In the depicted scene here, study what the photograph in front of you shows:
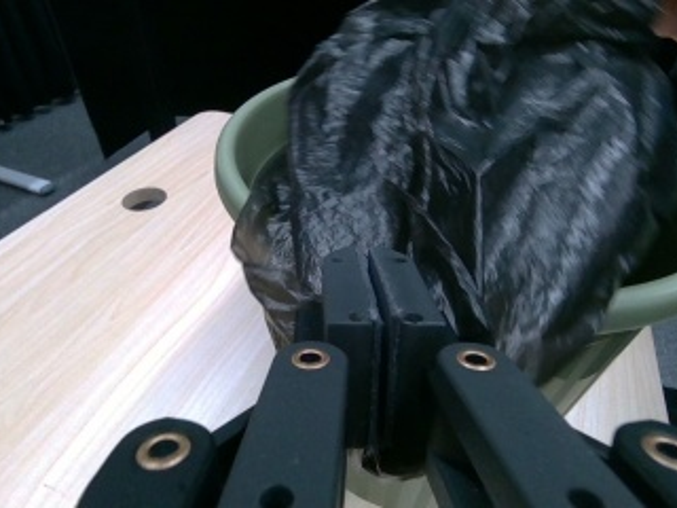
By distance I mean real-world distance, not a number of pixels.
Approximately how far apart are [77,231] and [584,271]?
19.37 inches

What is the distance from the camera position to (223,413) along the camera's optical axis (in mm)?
315

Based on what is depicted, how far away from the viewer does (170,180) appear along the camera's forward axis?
1.810 ft

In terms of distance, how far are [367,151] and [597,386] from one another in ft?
0.966

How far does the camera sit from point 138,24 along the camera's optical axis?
57.33 inches

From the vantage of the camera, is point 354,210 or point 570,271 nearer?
point 570,271

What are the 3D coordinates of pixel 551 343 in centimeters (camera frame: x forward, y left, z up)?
(10.2, -4.7, -2.0)

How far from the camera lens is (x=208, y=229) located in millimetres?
478

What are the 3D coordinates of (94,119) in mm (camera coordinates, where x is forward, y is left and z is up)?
(1498, 815, 448)

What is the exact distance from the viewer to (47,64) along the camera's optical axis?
7.355ft

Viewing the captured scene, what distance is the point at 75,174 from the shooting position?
5.957 ft

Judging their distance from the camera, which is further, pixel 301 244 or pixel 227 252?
pixel 227 252

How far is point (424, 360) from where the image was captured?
0.255ft

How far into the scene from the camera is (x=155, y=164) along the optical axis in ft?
1.917

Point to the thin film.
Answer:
[468,178]

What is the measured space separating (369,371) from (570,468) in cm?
3.6

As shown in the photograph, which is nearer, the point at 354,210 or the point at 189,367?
the point at 354,210

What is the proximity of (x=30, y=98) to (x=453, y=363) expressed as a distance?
9.118 feet
